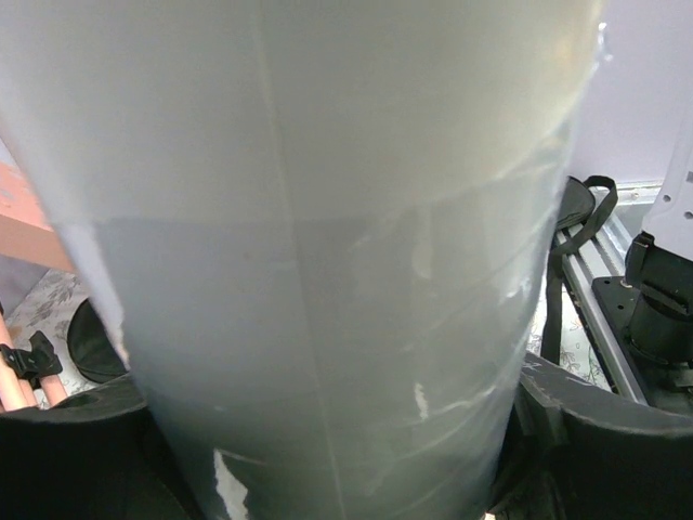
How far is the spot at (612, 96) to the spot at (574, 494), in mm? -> 668
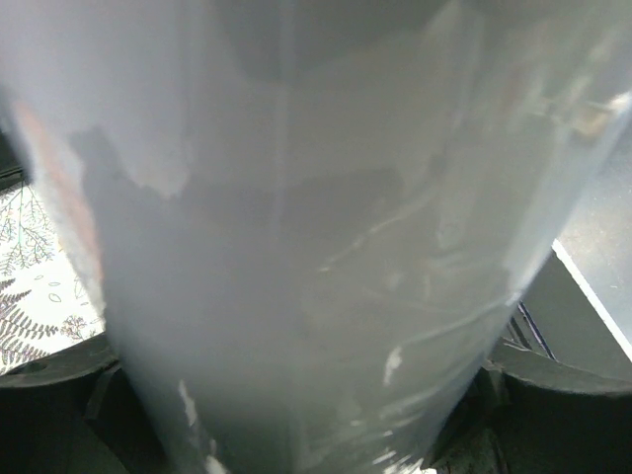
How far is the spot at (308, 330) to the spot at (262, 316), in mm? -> 7
